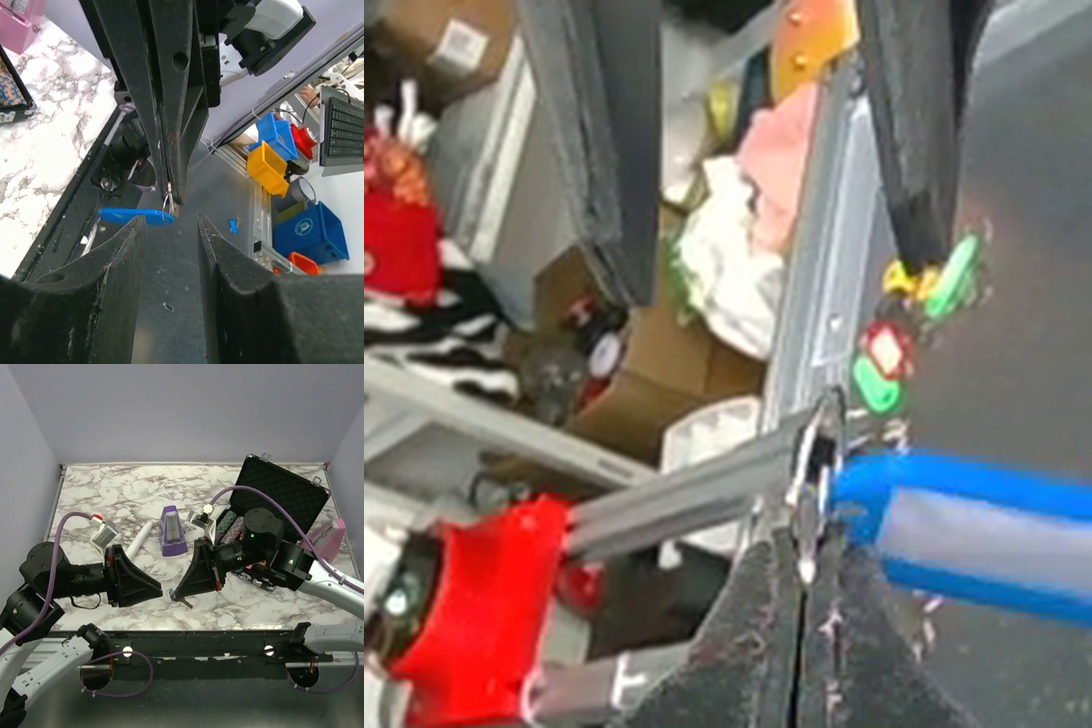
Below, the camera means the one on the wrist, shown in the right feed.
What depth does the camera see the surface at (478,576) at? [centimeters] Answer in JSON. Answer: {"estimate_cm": 100}
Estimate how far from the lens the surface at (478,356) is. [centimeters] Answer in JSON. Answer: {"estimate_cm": 208}
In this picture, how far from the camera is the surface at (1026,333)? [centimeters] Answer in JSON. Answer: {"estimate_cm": 73}
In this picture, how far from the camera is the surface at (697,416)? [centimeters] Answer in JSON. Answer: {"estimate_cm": 216}
